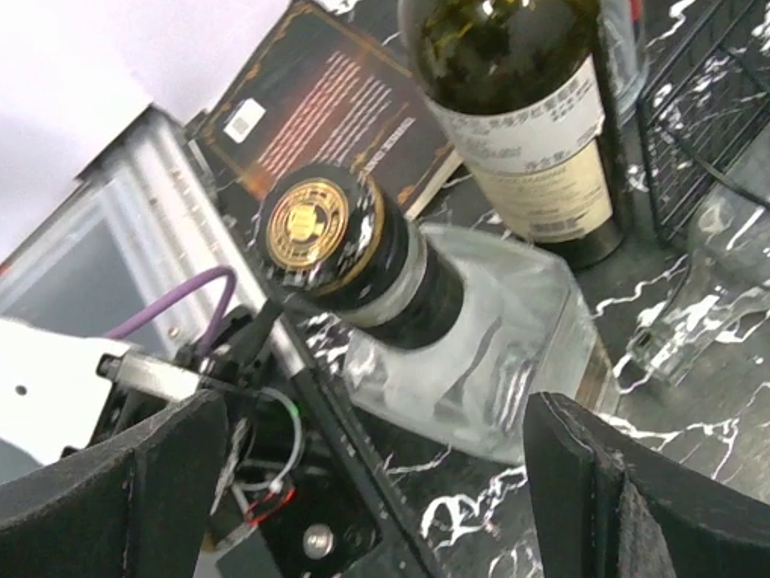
From the end effector fingertips to the green wine bottle at (499, 15) it is 140 millimeters.
Measured along the approach axis, the fingertips are short of the gold emblem at (312, 212) by 18 millimeters.
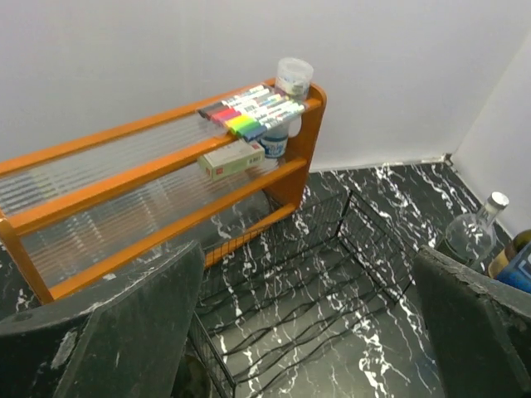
From the end effector fingertips to the rack at (96, 198) it is 333 millimeters.
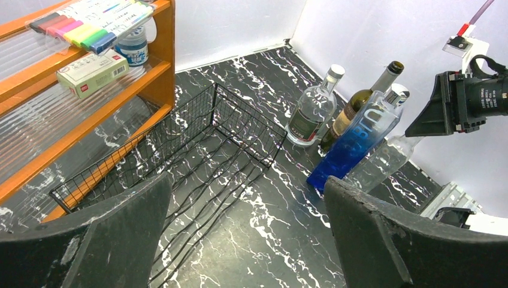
From the end effector fingertips to the rack at (23, 85) it is 304 millimeters.
